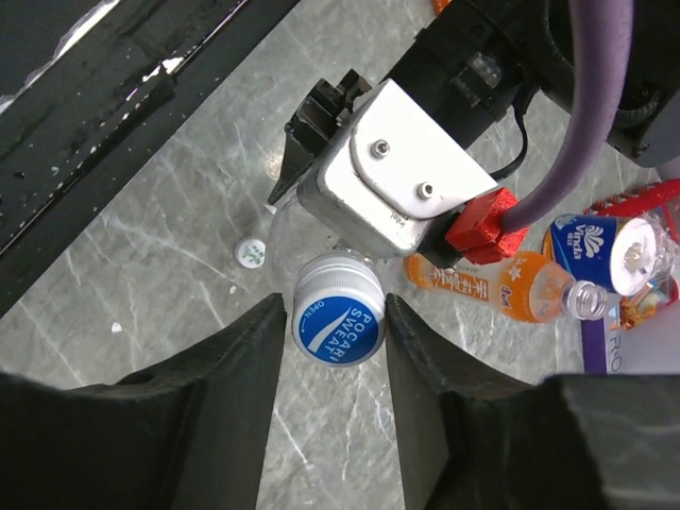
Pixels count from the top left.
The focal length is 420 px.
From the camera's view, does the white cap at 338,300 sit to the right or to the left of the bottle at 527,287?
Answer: Left.
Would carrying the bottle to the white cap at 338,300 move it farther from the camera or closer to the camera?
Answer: Closer.
